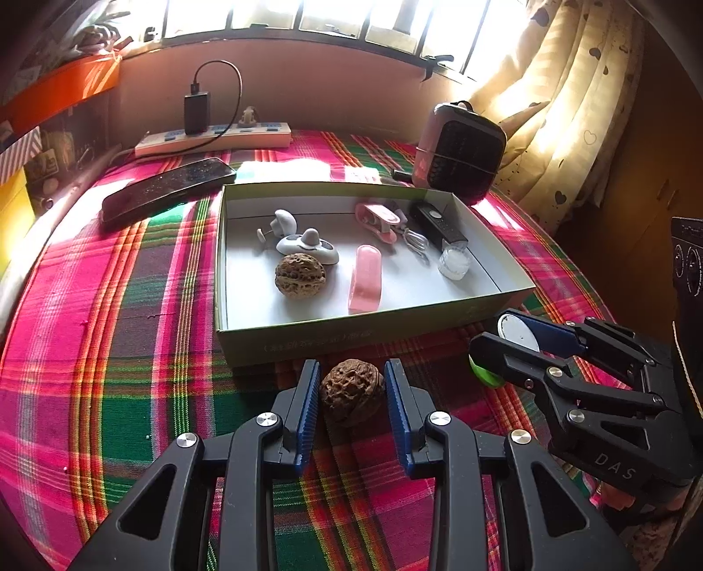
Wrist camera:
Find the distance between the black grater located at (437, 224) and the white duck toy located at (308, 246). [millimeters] 135 mm or so.
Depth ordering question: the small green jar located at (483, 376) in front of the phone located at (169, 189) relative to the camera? yes
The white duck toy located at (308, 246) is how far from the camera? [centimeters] 18.0 cm, roughly.
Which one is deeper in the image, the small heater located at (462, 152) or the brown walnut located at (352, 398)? The small heater is further away.
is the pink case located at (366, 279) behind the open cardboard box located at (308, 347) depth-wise yes
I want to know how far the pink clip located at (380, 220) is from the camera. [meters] I'd estimate 0.233 m.
